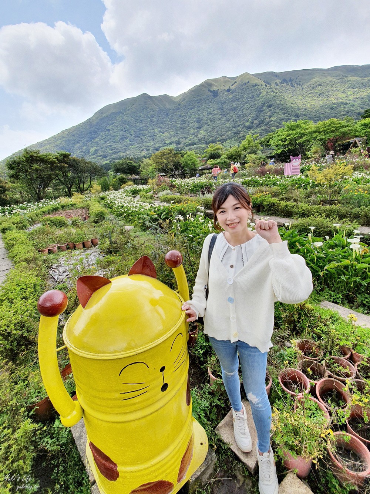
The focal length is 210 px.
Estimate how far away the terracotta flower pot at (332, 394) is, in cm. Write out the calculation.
Edge pixels: (316, 394), (350, 394)
Actual span ≈ 27.9 cm
Span in the image = 350 − 316 = 34 px
Depth = focal length × actual span ÷ span in the image = 210 × 27.9 ÷ 34 = 172.3 cm
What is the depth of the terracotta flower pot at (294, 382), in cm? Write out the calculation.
Edge pixels: (279, 382), (309, 382)
Actual span ≈ 26.0 cm
Span in the image = 309 − 279 = 30 px
Depth = focal length × actual span ÷ span in the image = 210 × 26.0 ÷ 30 = 182.0 cm
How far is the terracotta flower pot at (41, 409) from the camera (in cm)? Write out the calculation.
Edge pixels: (32, 416), (53, 405)
Actual span ≈ 18.8 cm
Span in the image = √((53 − 32)² + (416 − 405)²) = 24 px
Depth = focal length × actual span ÷ span in the image = 210 × 18.8 ÷ 24 = 164.5 cm
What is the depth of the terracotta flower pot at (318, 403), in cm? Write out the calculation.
Edge pixels: (294, 402), (329, 415)
Actual span ≈ 27.1 cm
Span in the image = √((329 − 294)² + (415 − 402)²) = 37 px
Depth = focal length × actual span ÷ span in the image = 210 × 27.1 ÷ 37 = 153.8 cm
